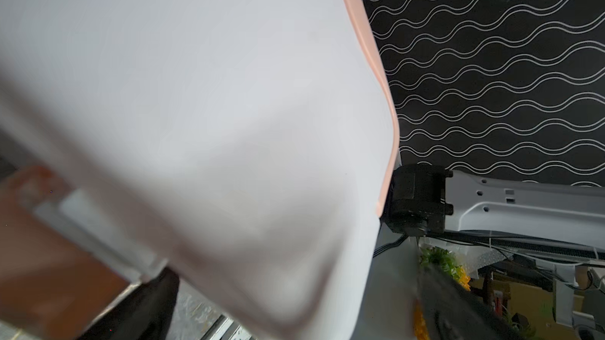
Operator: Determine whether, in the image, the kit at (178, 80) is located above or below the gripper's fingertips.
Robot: Above.
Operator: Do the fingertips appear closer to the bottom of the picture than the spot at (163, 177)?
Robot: Yes.
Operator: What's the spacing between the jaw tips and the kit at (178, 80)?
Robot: ~78mm.
